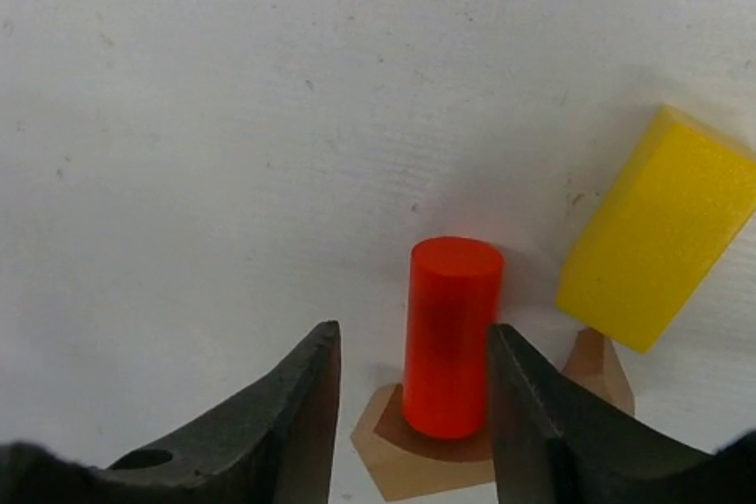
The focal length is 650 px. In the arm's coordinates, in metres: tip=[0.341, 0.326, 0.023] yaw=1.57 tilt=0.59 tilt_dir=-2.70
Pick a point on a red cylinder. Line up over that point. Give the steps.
Red cylinder: pixel (455, 271)
Where the gripper would land: (432, 303)
Gap right in the picture ~ 0.006 m
Gap up in the picture ~ 0.008 m
Picture right, in the arm's axes = (cos(yaw), sin(yaw)) = (cos(1.57), sin(1.57)) = (0.001, 1.000)
Picture up, in the arm's axes = (-sin(yaw), cos(yaw)) = (-1.000, 0.001)
Move = gap right * picture right + gap up * picture up = 0.006 * (0.001, 1.000) + 0.008 * (-1.000, 0.001) = (-0.008, 0.006) m
Goal = tip + move = (0.341, 0.326) + (-0.008, 0.006) = (0.333, 0.332) m
Length of the move = sqrt((-0.008)**2 + 0.006**2) = 0.010 m
Lined up before moving (within 0.02 m)? 0.010 < 0.02, so yes
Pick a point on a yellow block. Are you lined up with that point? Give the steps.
Yellow block: pixel (692, 184)
Where the gripper would land: (432, 303)
Gap right in the picture ~ 0.057 m
Gap up in the picture ~ 0.034 m
Picture right, in the arm's axes = (cos(yaw), sin(yaw)) = (cos(1.57), sin(1.57)) = (0.001, 1.000)
Picture up, in the arm's axes = (-sin(yaw), cos(yaw)) = (-1.000, 0.001)
Move = gap right * picture right + gap up * picture up = 0.057 * (0.001, 1.000) + 0.034 * (-1.000, 0.001) = (-0.034, 0.057) m
Goal = tip + move = (0.341, 0.326) + (-0.034, 0.057) = (0.307, 0.383) m
Length of the move = sqrt((-0.034)**2 + 0.057**2) = 0.066 m
Lined up (within 0.02 m)? 0.066 >= 0.02, so no
